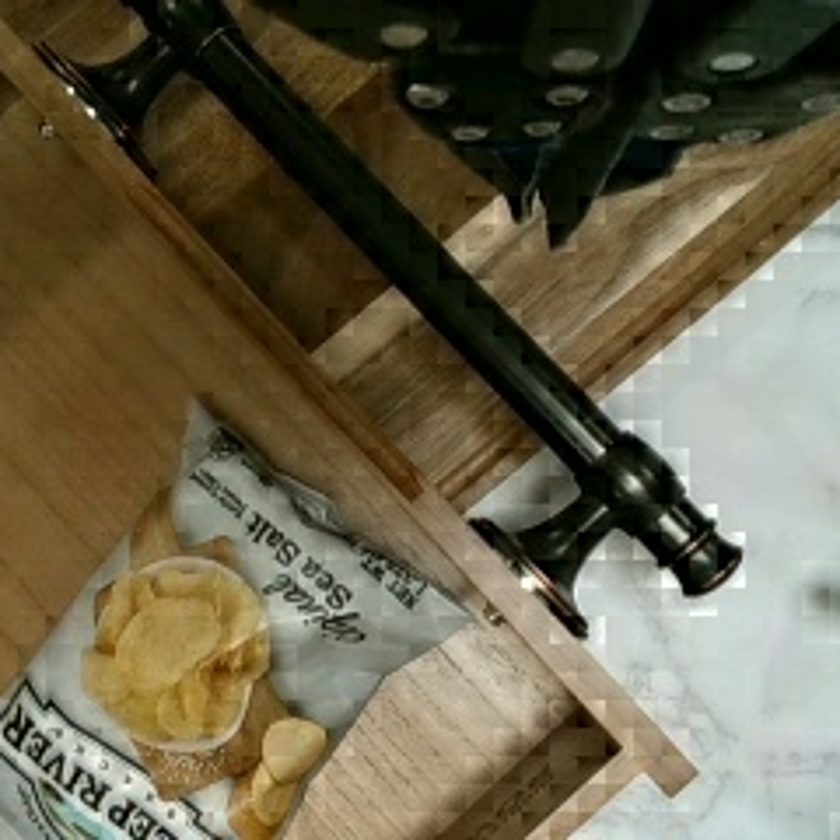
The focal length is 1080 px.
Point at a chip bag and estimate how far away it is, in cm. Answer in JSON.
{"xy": [232, 638], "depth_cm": 36.6}
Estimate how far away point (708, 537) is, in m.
0.358
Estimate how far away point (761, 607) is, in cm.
43.5
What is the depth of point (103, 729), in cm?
37.9
